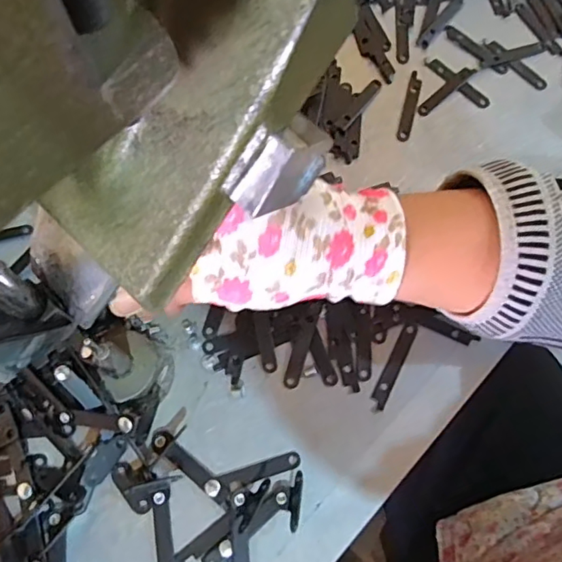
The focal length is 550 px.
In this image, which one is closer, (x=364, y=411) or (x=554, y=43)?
(x=364, y=411)

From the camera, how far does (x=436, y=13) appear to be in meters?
0.397

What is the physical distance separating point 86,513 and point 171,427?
0.197ft

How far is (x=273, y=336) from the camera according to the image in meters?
0.315

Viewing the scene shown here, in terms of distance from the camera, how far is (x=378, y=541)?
53.7 cm

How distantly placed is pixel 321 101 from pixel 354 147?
0.039 meters

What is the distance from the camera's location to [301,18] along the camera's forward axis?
3.83 inches

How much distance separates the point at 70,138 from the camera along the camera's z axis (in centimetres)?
8.0

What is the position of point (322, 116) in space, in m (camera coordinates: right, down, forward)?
(0.027, -0.107, 0.358)

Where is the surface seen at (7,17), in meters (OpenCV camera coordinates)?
(-0.030, -0.029, 0.059)

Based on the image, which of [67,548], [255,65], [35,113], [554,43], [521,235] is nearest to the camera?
[35,113]

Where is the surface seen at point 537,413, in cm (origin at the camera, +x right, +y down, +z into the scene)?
(20.0, 10.3, 42.6)

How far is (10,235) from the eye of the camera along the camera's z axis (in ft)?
0.553

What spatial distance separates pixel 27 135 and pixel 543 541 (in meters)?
0.342

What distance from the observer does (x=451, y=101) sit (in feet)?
1.218

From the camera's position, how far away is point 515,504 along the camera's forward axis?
401 mm

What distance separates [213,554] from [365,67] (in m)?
0.317

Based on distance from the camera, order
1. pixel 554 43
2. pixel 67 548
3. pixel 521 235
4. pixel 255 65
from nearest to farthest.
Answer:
pixel 255 65, pixel 521 235, pixel 67 548, pixel 554 43

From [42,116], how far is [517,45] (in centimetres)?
40.0

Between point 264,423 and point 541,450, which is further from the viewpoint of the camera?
point 541,450

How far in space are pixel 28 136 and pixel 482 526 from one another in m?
0.418

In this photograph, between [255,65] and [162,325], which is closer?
[255,65]

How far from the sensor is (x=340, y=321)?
0.320 meters
